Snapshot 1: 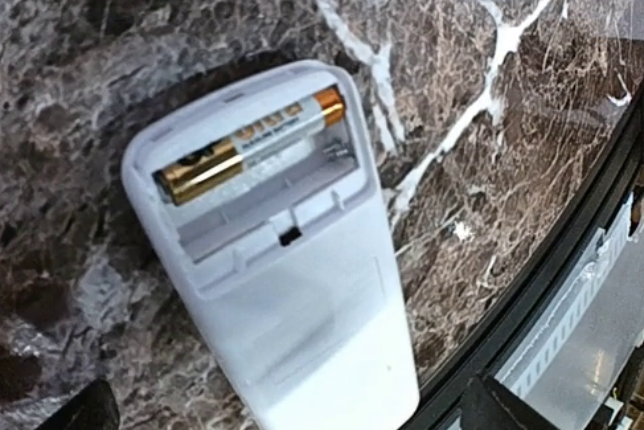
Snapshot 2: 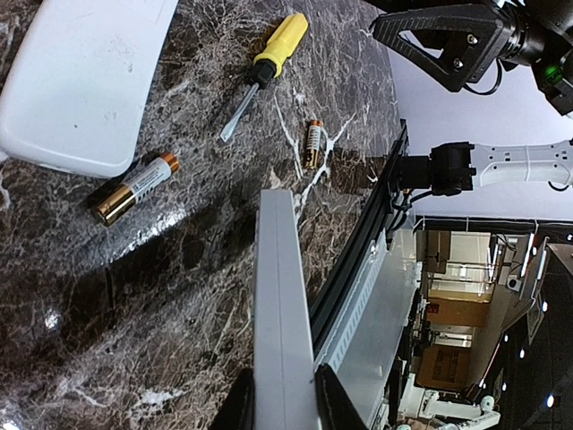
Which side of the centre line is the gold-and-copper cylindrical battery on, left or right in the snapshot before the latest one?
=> left
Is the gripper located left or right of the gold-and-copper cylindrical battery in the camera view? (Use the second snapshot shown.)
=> right
